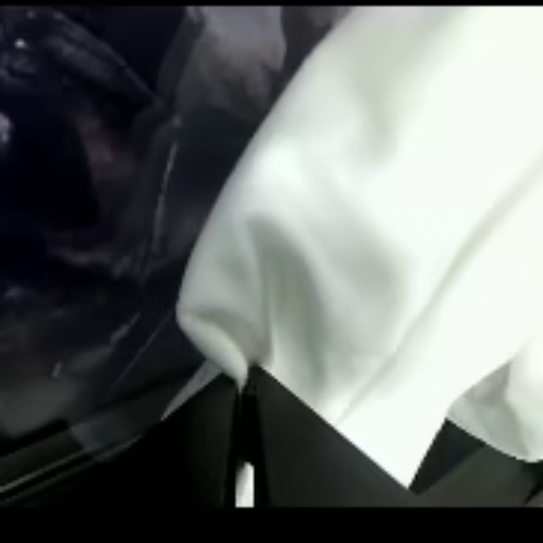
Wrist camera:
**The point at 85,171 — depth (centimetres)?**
That's 15.0 centimetres.

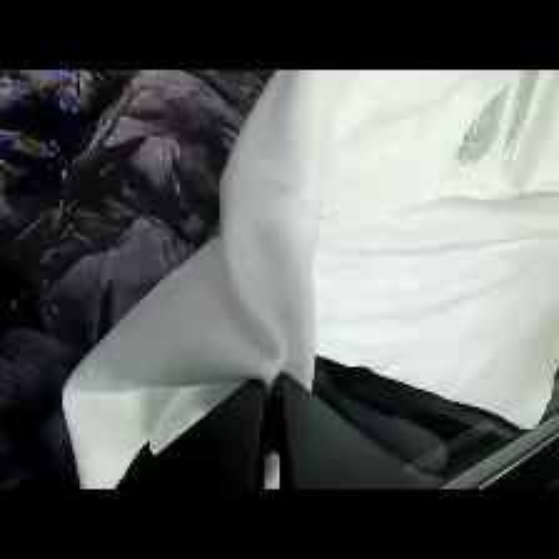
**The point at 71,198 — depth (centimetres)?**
That's 23.4 centimetres.

